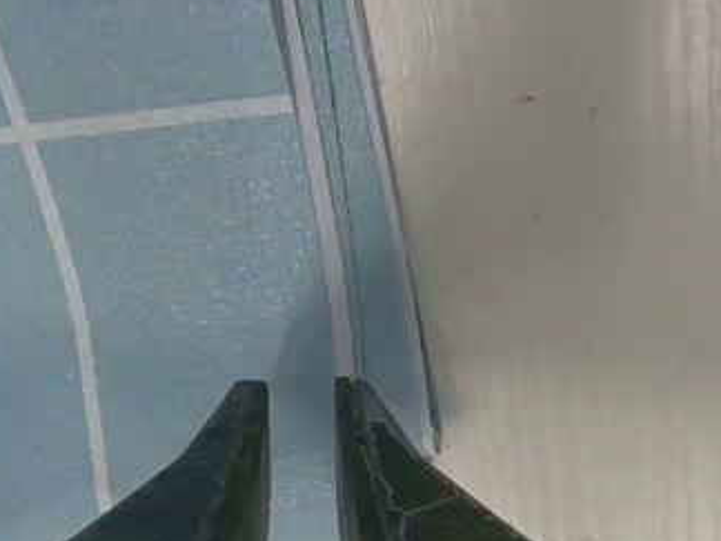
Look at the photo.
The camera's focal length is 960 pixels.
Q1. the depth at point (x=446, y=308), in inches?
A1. About 5.9 in

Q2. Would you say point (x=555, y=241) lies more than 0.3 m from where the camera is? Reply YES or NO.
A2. NO

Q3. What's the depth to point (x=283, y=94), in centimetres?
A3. About 13.9 cm

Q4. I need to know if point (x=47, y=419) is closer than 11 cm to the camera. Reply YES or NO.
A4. NO

